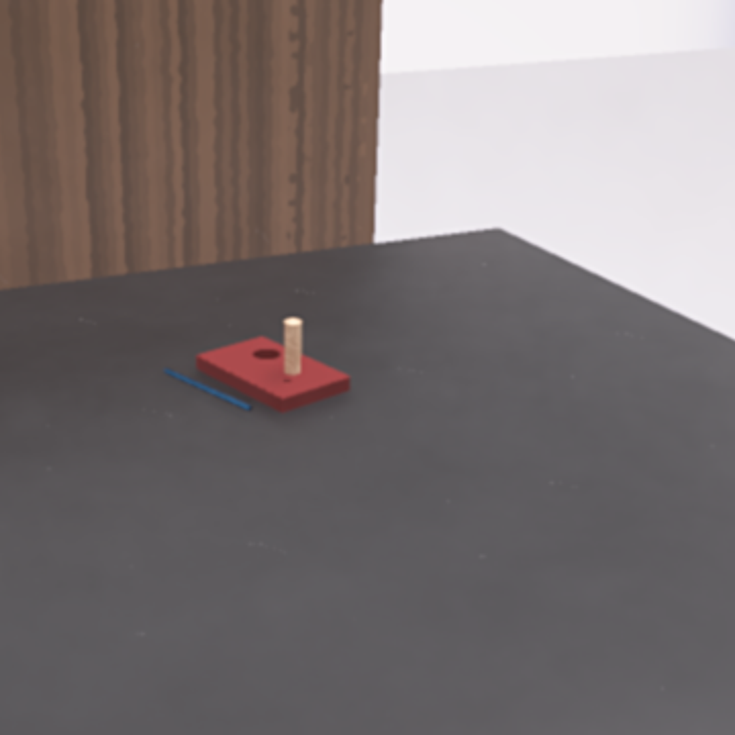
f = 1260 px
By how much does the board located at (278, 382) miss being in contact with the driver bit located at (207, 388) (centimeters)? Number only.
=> 1.2
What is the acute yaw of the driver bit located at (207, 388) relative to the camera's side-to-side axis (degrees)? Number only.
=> 43
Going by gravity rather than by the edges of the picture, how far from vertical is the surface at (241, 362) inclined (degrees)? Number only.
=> 90
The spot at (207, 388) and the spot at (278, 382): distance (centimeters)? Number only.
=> 4.6
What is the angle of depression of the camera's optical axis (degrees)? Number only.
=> 22
